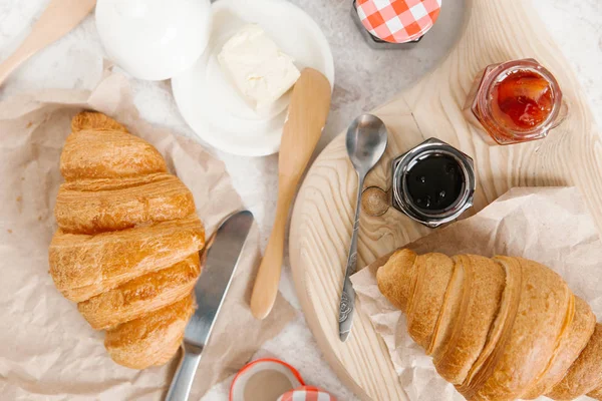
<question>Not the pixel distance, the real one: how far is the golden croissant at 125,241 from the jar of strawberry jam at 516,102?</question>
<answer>Roughly 209 mm.</answer>
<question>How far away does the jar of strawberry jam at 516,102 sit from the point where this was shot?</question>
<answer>Roughly 388 mm.</answer>
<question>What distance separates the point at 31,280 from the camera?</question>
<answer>Roughly 437 mm.</answer>
